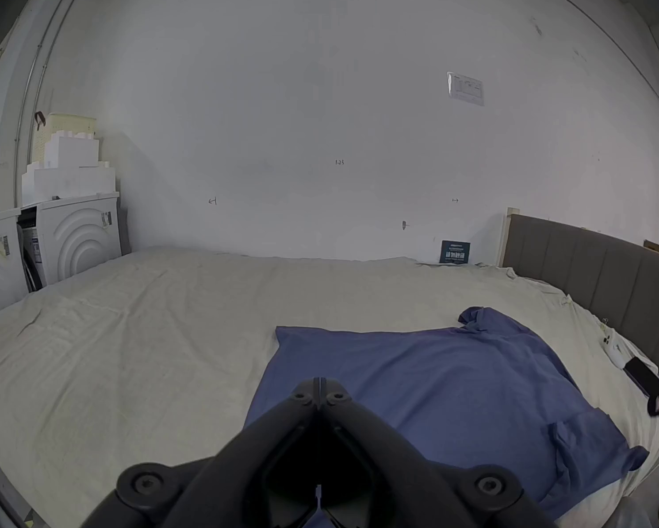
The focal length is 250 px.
| the surface at (368, 114) z-depth | 106.8 cm |
| camera range to the surface at (217, 237) | 122.7 cm |
| the surface at (276, 365) → the surface at (175, 215) length | 117.6 cm |
| depth to the surface at (415, 158) | 112.3 cm |
| the surface at (175, 215) camera range | 119.3 cm |
| estimated depth of the surface at (230, 371) | 38.0 cm |
| the surface at (276, 365) camera depth | 40.8 cm |
| the surface at (427, 196) depth (from camera) | 117.3 cm |
